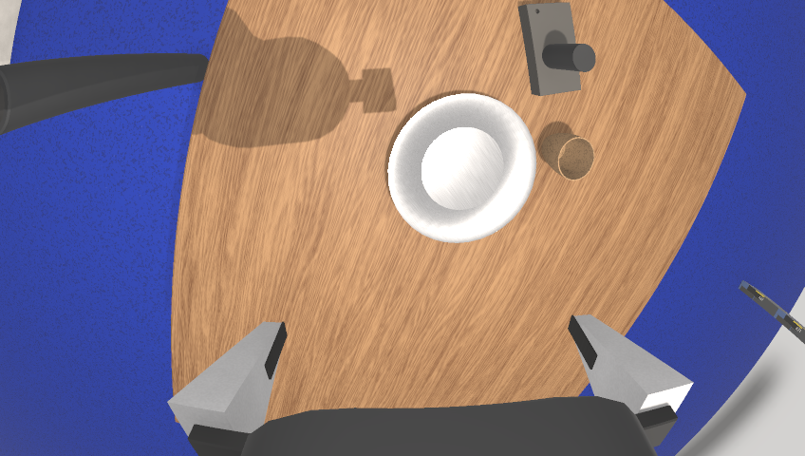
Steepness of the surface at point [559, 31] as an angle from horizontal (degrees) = 0
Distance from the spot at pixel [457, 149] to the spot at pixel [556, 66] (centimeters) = 13
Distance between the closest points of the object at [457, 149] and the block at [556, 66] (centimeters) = 3
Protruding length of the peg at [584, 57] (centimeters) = 6
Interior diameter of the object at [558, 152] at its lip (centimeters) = 4
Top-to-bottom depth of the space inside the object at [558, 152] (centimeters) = 5
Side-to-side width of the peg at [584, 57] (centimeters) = 3
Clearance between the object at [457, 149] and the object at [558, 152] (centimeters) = 1
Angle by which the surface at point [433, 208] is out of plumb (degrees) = 65
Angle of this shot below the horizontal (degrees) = 64
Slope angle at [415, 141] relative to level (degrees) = 12
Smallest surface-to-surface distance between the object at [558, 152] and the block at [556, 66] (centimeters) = 4
